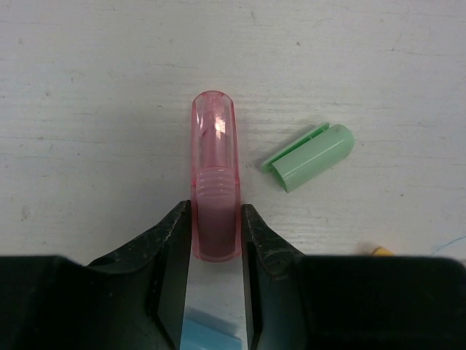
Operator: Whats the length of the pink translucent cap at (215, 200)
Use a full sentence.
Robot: The span of the pink translucent cap at (215, 200) along its longest direction is 84 mm.
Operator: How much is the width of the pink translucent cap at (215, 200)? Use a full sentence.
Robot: From the image, the width of the pink translucent cap at (215, 200) is estimated at 24 mm.
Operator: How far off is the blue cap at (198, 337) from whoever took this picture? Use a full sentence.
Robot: In camera coordinates, the blue cap at (198, 337) has a depth of 147 mm.
